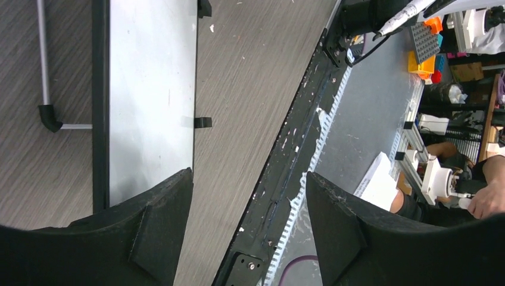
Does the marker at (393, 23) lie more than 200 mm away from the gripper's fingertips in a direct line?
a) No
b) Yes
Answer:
a
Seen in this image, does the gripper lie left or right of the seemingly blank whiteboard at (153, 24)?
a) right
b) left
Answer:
a
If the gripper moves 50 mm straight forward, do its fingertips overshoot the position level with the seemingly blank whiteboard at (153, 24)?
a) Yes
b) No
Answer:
b
